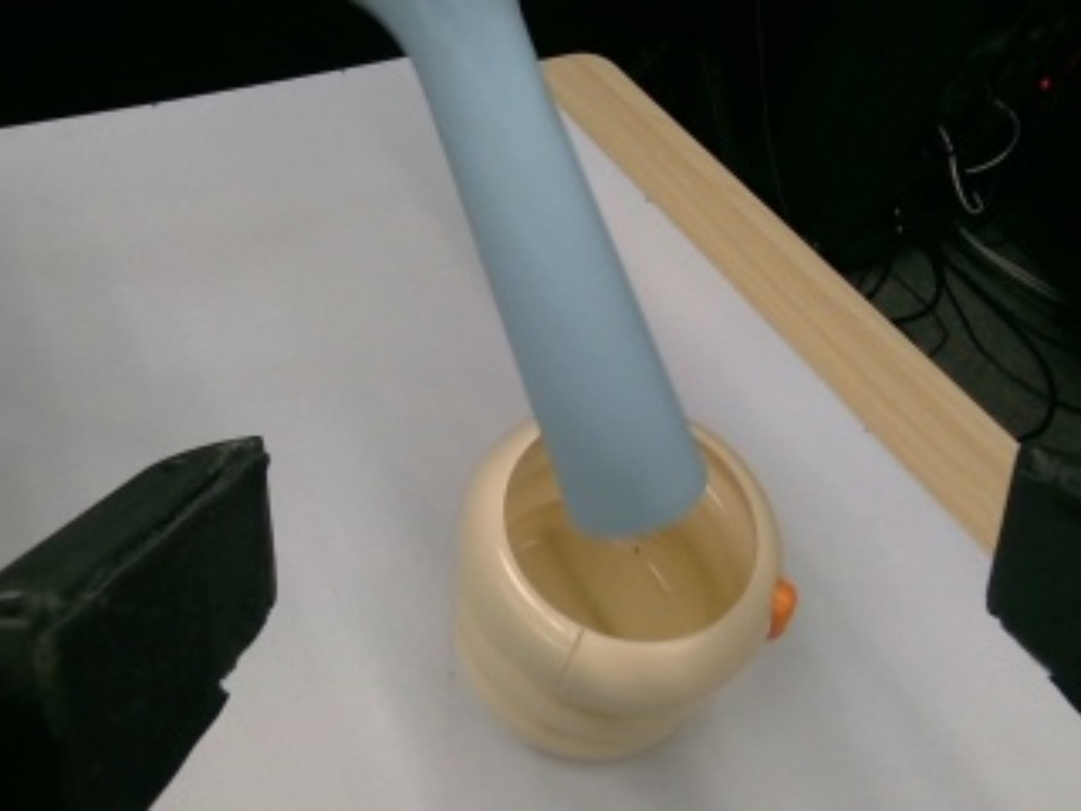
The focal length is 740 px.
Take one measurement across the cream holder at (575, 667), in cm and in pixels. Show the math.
Actual size ≈ 10.0 cm
Edge pixels: (461, 589), (795, 596)
Size in pixels = √((795 − 461)² + (596 − 589)²) = 334 px
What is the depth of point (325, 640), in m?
0.284
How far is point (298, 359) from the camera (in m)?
0.362
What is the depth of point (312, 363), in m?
0.362
